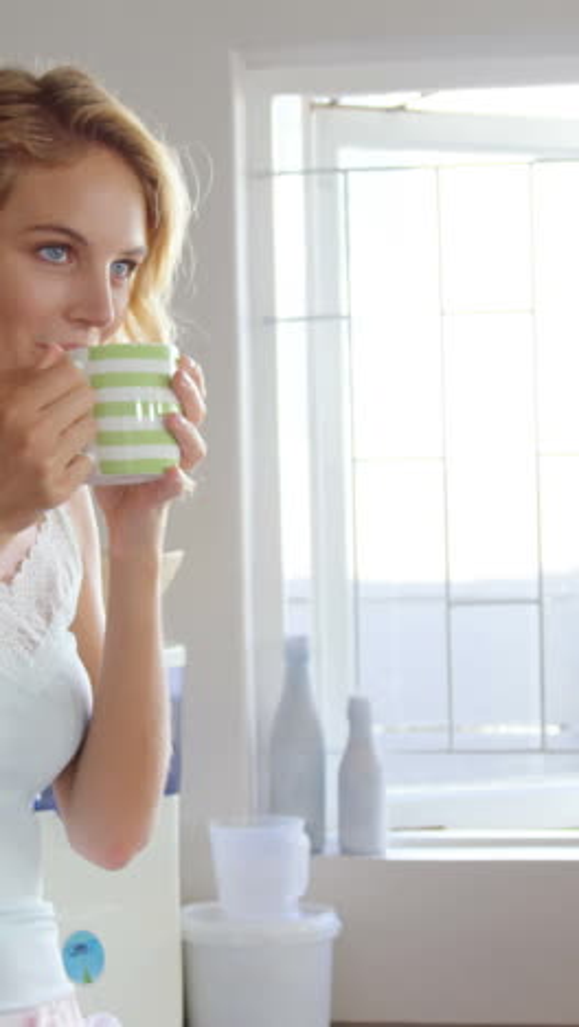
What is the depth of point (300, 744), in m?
2.945
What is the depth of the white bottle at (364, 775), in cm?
293.4
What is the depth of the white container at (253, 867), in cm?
280.1
